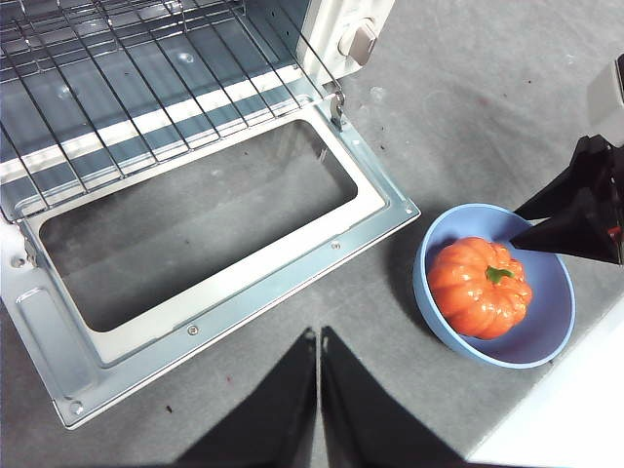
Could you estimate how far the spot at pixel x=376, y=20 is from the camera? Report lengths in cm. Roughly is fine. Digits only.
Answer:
38
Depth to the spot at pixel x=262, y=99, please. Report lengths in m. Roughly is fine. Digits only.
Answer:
0.38
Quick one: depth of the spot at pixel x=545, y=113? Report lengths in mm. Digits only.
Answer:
541
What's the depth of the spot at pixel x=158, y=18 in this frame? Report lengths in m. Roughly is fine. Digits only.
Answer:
0.40
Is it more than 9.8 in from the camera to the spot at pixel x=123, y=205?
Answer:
Yep
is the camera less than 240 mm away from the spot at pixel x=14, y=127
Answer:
Nope
